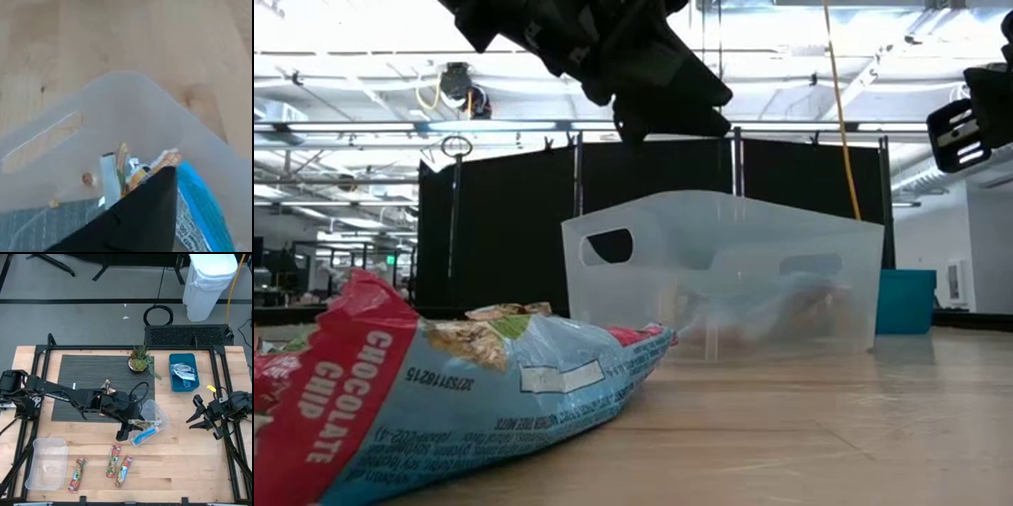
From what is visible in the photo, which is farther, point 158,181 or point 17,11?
point 17,11

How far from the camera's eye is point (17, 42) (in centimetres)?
36.6

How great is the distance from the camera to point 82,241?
64mm

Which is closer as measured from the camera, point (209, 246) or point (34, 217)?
point (209, 246)

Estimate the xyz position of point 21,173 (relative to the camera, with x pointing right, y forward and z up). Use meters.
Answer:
(-0.076, 0.283, -0.035)

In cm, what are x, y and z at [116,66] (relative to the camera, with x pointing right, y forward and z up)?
(-0.7, 34.0, 5.8)

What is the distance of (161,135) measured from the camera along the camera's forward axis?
28.8 centimetres

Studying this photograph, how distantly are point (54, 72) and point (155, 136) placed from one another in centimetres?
12.0

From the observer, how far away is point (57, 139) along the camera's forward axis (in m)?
0.30

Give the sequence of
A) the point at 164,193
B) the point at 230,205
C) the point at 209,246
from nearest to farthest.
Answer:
the point at 164,193 → the point at 209,246 → the point at 230,205

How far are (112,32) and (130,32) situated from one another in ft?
0.06

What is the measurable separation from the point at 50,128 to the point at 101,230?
23.5 centimetres

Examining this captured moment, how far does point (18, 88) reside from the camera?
1.092 feet

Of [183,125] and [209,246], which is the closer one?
[209,246]

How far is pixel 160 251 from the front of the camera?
0.08 meters

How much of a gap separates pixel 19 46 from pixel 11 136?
11.4cm

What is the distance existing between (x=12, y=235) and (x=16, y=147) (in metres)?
0.07

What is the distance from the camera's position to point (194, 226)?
0.21 m

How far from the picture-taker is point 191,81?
0.32m

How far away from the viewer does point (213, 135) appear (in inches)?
11.30

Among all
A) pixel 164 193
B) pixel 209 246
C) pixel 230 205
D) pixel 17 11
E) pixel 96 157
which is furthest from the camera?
pixel 17 11

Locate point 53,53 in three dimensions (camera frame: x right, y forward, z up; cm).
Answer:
(-6.8, 35.5, 7.1)

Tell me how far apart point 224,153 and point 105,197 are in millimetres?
101
